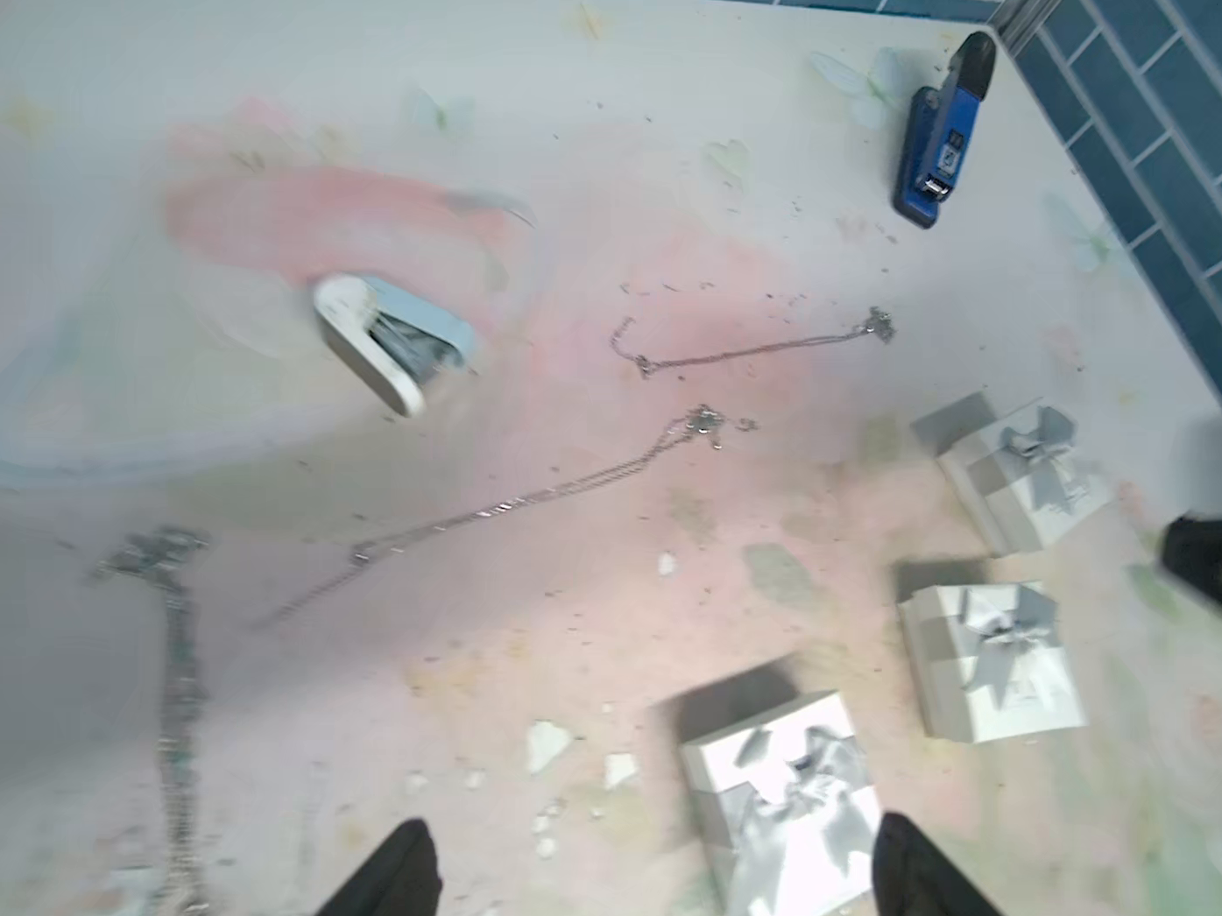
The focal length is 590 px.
(1) How much jaw opening does the box @ (779, 775) require? Use a full sentence.
Solution: For the box @ (779, 775), the width is 7.8 centimeters.
(2) How far does the box @ (779, 775) lie from the point of view of this shot? Use a full sentence.
Solution: The z-distance from the camera to the box @ (779, 775) is 25.3 centimeters.
(3) What's the z-distance of the bow @ (1059, 487) from the camera? Use a full sentence.
Solution: From the viewpoint of this photo, the bow @ (1059, 487) is 35.5 centimeters away.
